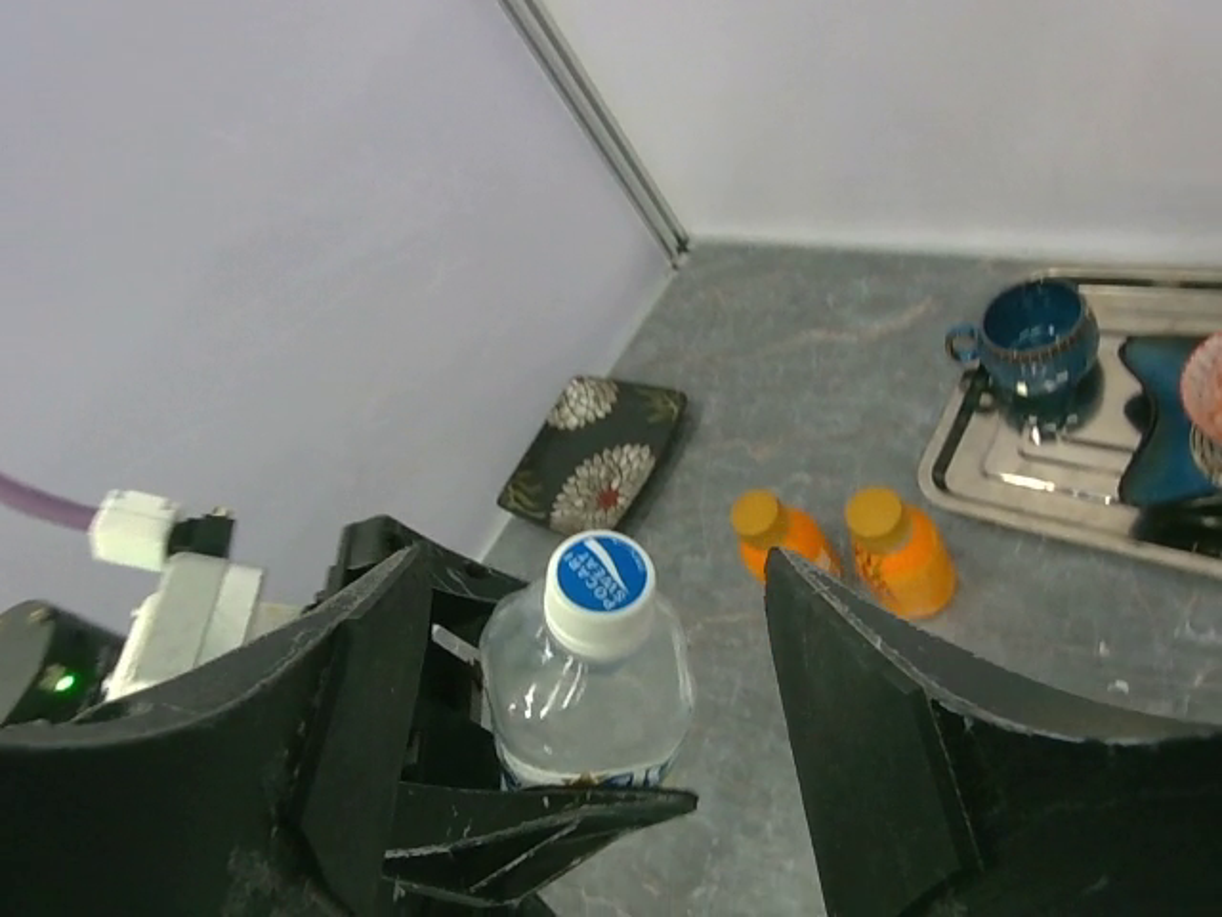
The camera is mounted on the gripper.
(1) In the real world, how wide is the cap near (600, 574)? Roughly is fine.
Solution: Somewhere near 29 mm.
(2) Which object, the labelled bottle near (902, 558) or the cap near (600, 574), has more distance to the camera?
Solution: The labelled bottle is further away.
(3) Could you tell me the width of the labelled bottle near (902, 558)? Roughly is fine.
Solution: roughly 59 mm
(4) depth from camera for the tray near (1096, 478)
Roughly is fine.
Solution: I'd estimate 549 mm.
